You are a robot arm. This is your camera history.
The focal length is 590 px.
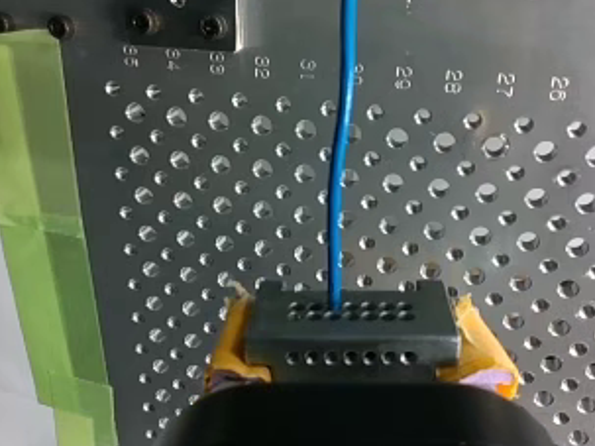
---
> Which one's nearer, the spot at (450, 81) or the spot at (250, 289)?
spot at (450, 81)
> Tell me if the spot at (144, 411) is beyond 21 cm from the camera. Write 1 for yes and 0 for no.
1
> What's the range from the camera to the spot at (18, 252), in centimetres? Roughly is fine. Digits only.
33
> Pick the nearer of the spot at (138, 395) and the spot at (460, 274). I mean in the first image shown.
spot at (460, 274)
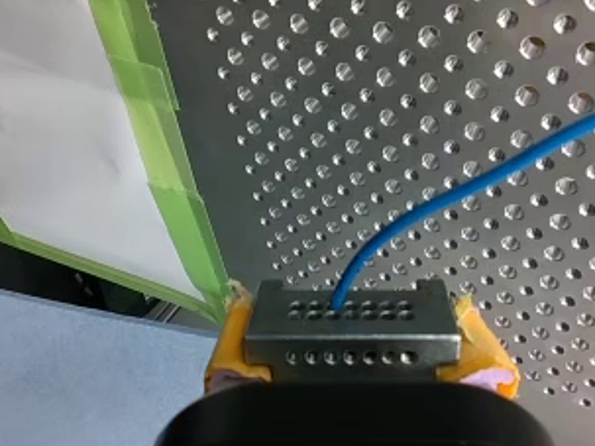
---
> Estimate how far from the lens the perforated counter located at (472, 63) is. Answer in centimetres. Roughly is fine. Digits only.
23
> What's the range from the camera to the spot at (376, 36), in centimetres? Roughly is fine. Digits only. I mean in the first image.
23
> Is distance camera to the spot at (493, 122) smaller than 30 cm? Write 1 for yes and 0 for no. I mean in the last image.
1
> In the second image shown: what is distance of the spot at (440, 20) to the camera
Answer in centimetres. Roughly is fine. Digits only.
23
